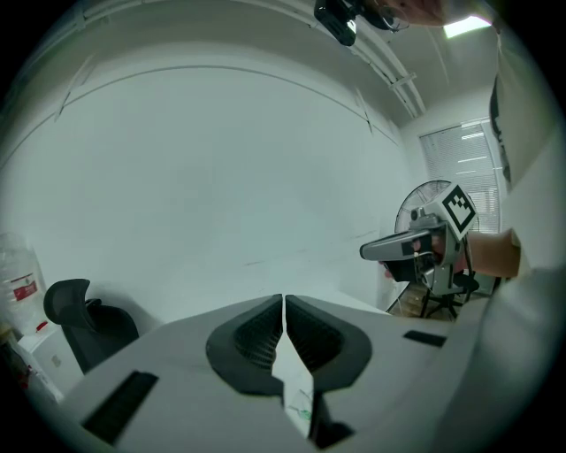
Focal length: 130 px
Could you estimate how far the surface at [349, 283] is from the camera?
The camera is 0.801m from the surface at [349, 283].
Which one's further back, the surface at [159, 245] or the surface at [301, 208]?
The surface at [301, 208] is further away.
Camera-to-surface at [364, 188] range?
Approximately 0.869m.
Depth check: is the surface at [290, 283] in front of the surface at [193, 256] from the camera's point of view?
no
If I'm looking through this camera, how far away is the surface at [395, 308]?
1.263m or so.
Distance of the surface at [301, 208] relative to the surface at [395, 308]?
I get 1.905m.
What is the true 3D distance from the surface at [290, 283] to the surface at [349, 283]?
The distance is about 0.464m.
